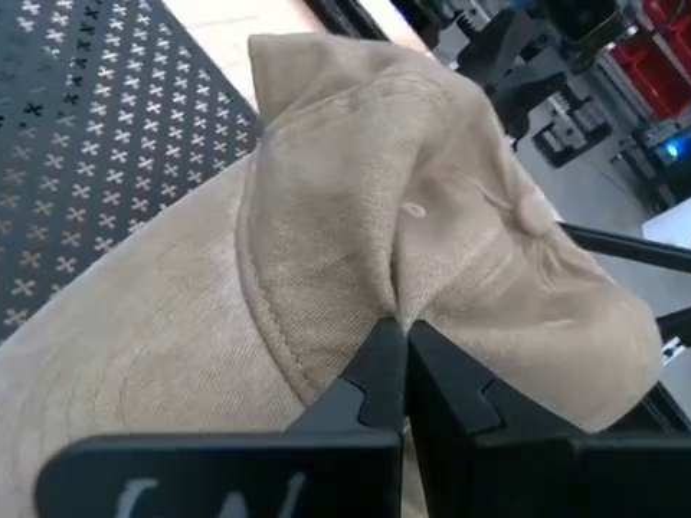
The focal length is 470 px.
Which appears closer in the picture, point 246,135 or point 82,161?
point 82,161

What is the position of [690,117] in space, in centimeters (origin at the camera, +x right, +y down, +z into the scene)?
(236.9, -97.5, 308.9)

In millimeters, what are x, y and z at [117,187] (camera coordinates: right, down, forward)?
(-98, -31, 203)

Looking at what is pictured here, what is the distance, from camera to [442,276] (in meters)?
0.13

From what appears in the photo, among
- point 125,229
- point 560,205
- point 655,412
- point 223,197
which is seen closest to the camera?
point 223,197

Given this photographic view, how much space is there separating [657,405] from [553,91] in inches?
19.77

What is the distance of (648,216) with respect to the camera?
3236 mm

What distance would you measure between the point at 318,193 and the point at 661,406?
0.69m

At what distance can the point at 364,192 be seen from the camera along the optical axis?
13.2cm

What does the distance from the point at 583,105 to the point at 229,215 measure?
12.93 inches

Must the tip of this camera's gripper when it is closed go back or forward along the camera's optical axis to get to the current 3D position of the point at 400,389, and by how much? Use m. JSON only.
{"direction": "back", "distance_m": 0.037}

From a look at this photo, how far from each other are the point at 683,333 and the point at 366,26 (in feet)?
1.78

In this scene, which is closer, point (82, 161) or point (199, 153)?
point (82, 161)

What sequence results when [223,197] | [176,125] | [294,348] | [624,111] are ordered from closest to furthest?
1. [294,348]
2. [223,197]
3. [176,125]
4. [624,111]

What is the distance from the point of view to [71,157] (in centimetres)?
19.9

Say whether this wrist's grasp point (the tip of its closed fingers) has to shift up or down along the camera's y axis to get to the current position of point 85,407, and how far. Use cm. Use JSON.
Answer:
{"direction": "down", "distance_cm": 2.0}

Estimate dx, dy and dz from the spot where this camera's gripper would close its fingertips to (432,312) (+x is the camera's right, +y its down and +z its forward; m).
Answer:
(0.010, -0.005, 0.019)

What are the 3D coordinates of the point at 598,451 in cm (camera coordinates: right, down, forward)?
(1.9, 1.4, 3.4)

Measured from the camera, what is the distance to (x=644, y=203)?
3.29 metres

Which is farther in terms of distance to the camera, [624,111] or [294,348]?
[624,111]

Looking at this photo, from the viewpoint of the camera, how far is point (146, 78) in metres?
0.24

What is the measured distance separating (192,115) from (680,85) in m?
3.99

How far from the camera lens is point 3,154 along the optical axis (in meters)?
0.18

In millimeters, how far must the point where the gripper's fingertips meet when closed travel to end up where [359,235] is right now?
35

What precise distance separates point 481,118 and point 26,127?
0.593 ft

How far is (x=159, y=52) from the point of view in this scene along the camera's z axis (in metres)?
0.25

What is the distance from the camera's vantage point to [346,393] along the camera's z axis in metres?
0.07
